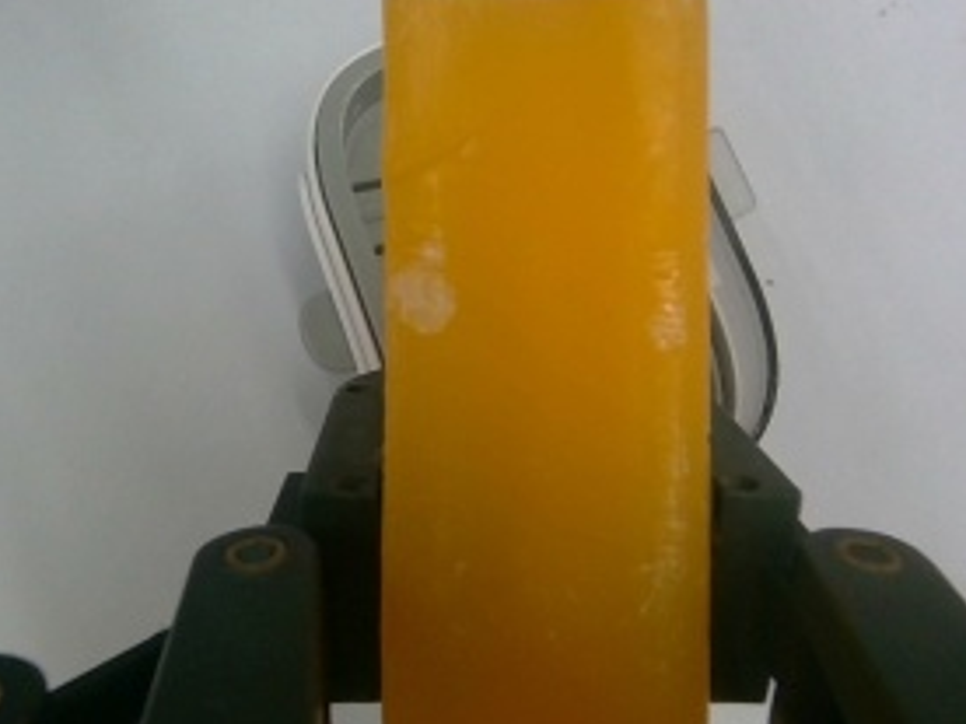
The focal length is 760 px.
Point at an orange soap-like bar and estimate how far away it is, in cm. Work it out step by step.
Position in the image: (547, 169)
Endpoints: (386, 388), (705, 388)
Span in the image = 705 - 386 = 319 px
True span ~ 3.0 cm
Distance = focal length * true span / span in the image = 760 * 3.0 / 319 = 7.1 cm
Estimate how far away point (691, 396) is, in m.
0.071
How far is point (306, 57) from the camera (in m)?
0.231
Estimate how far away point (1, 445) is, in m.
0.210
